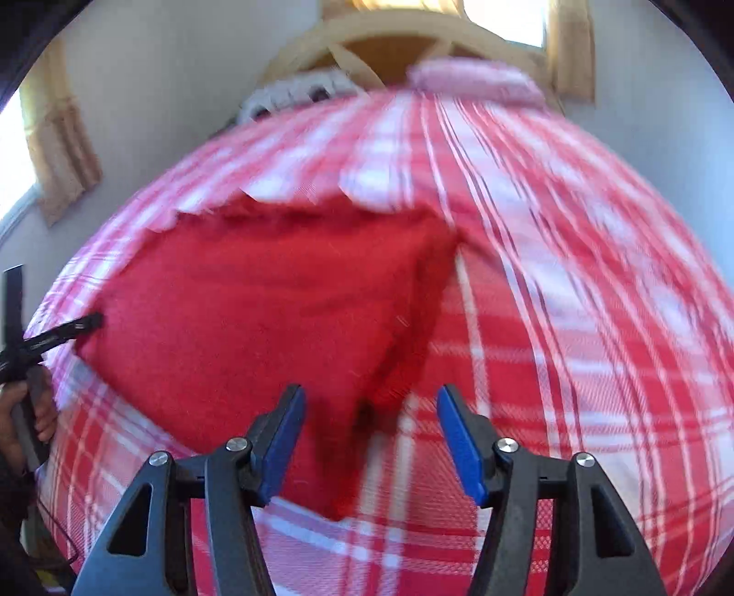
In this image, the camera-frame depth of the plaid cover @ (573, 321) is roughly 170 millimeters.
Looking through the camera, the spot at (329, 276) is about 199 millimeters away.
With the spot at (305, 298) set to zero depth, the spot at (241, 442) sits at -113 millimeters.
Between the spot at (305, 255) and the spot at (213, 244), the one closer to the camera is the spot at (305, 255).
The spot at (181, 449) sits 134 millimeters from the camera.
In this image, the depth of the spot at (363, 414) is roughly 135 millimeters.
